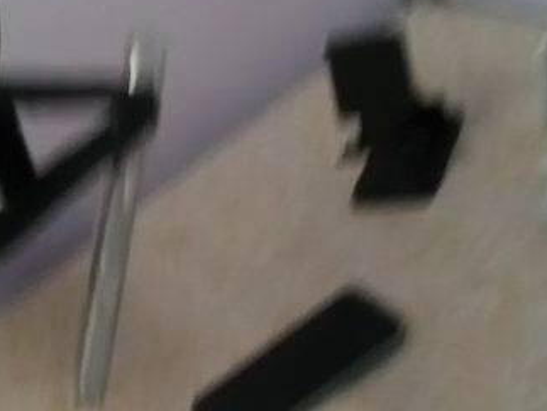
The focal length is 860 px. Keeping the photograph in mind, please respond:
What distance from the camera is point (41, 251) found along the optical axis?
0.847m

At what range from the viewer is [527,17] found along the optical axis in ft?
2.705

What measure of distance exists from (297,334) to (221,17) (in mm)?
414

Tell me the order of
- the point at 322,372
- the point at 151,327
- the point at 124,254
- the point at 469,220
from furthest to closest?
the point at 151,327, the point at 469,220, the point at 322,372, the point at 124,254

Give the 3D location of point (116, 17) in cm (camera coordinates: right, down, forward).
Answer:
(-15.1, -18.3, 82.4)

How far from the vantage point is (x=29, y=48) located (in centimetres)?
78.6

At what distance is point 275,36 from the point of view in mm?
924

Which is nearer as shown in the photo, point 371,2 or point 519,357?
point 519,357

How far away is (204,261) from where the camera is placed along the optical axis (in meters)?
0.722

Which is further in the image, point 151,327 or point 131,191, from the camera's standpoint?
point 151,327

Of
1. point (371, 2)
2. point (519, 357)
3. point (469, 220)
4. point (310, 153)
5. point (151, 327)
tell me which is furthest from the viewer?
point (371, 2)

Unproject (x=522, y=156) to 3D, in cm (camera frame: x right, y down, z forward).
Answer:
(19.2, -3.9, 65.8)

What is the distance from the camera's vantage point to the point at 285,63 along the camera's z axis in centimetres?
94.0

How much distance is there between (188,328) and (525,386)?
27.3 centimetres

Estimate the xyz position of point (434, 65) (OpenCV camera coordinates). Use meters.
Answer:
(0.155, -0.135, 0.827)

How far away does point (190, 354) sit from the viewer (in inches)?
24.94

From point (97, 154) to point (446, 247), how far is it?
1.209 feet

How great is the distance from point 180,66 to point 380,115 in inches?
11.07

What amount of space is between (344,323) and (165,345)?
0.154 meters

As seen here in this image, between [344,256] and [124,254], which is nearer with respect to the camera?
[124,254]

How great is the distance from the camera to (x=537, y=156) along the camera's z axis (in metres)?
0.651

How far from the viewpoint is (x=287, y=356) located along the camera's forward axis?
0.577 meters

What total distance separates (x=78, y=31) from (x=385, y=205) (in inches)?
13.54
